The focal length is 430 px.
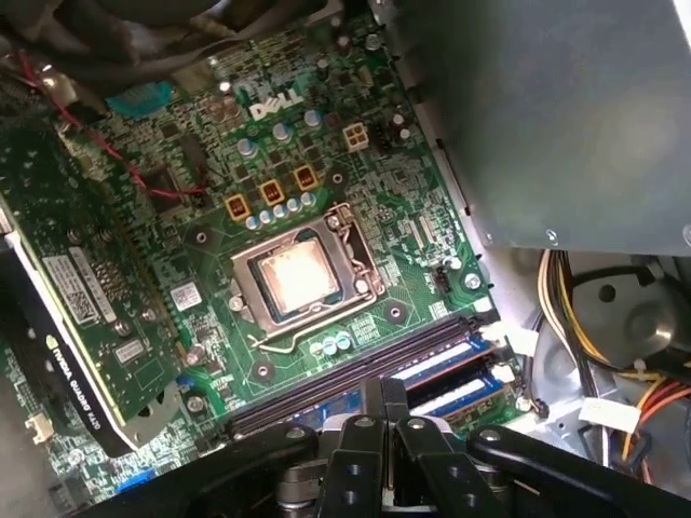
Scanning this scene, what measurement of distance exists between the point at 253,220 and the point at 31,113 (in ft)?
0.33

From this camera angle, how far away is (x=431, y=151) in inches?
8.63

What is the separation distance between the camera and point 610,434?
0.22 metres

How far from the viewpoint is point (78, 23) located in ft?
0.39

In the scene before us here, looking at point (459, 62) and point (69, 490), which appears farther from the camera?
point (69, 490)

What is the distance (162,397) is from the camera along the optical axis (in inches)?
7.25

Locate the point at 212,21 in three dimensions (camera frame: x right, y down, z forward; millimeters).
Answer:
(-46, -84, 146)

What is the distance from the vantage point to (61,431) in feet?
0.71

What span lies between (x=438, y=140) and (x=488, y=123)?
0.06 meters

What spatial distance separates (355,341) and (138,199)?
0.433 feet

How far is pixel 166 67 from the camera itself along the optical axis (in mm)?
161

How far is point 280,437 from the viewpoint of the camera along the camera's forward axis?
0.10 meters

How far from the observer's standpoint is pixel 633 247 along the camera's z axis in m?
0.12

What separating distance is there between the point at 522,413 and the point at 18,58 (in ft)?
0.95

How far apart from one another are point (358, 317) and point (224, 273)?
7.3 cm

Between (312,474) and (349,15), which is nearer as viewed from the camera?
(312,474)

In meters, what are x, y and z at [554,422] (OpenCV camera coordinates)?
(0.116, 0.089, 0.236)

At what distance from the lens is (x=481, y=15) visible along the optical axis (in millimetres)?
140

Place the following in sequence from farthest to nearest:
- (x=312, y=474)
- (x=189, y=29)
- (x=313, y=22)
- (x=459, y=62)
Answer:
1. (x=313, y=22)
2. (x=459, y=62)
3. (x=189, y=29)
4. (x=312, y=474)

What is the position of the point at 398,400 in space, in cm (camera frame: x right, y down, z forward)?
(1.7, 4.5, 14.0)

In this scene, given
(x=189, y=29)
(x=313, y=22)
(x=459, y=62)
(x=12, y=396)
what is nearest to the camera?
(x=189, y=29)
